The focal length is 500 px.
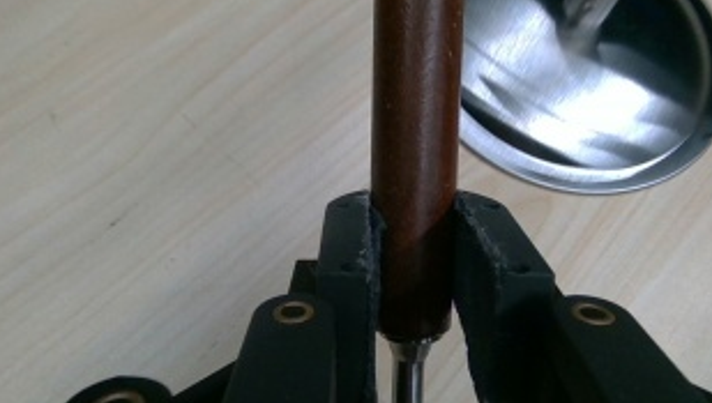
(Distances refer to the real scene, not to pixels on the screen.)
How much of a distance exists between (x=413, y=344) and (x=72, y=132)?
0.559ft

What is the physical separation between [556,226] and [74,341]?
18.0cm

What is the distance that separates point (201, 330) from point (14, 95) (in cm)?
12.6

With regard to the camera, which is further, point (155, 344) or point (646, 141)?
point (646, 141)

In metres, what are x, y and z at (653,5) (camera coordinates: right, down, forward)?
(0.136, -0.089, 0.223)

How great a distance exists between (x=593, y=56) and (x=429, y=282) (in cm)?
16.7

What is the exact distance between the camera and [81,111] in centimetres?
20.4

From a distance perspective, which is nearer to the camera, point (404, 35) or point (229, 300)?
point (404, 35)

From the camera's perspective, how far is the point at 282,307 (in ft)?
0.239

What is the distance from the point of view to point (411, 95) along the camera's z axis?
92 mm

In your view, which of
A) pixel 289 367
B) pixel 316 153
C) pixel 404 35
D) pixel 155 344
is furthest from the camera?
pixel 316 153

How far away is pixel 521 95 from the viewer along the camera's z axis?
8.18 inches

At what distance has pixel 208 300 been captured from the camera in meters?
0.179

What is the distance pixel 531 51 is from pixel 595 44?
2.9 centimetres

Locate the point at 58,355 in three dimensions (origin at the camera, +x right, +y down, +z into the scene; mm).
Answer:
(-101, 53, 172)

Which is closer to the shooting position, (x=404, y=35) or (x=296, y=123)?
(x=404, y=35)

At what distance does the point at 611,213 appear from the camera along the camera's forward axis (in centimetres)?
19.5

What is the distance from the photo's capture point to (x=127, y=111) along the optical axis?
204 mm

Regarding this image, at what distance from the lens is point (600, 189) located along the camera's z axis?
197 millimetres

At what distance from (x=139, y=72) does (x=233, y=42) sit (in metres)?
0.041

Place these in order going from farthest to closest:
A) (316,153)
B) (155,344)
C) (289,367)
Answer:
(316,153), (155,344), (289,367)

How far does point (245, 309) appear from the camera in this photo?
178 mm

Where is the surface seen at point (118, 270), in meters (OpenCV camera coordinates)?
(-0.086, 0.025, 0.183)
